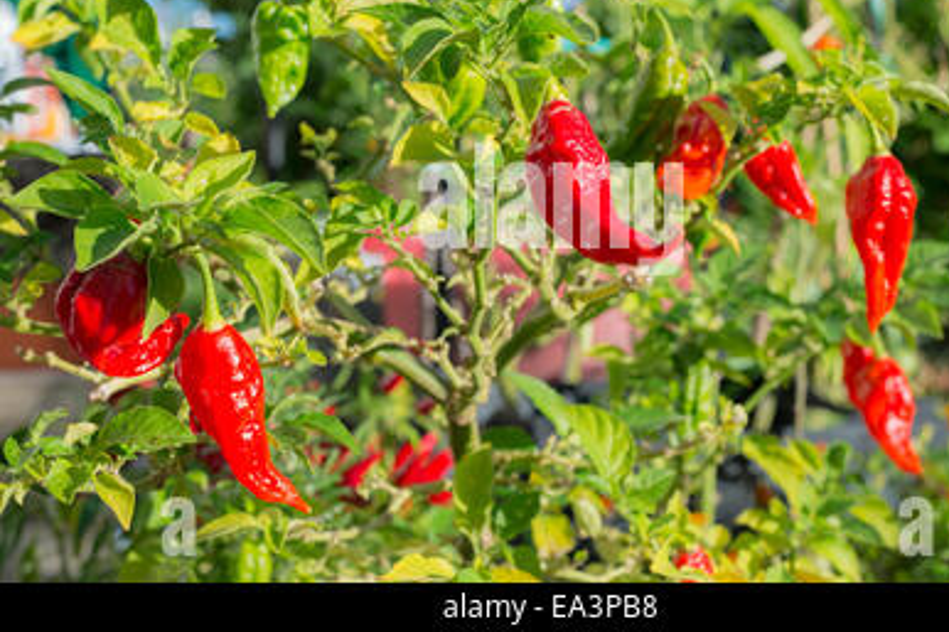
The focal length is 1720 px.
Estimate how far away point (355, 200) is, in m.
0.619
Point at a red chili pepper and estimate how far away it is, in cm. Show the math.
Position in the image: (234, 409)
Endpoints: (197, 328), (276, 502)
Span in pixels = sqrt((276 - 197)^2 + (502 - 328)^2) = 191 px
True span ≈ 6.3 cm
Depth = focal length * true span / span in pixels = 1720 * 6.3 / 191 = 56.7 cm
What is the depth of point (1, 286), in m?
0.644
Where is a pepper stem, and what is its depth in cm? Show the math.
Position in the image: (210, 296)
Endpoints: (202, 256), (215, 330)
Span in pixels = sqrt((215 - 202)^2 + (330 - 256)^2) = 75 px
True span ≈ 2.4 cm
Depth = focal length * true span / span in pixels = 1720 * 2.4 / 75 = 55.0 cm
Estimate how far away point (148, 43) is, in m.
0.639
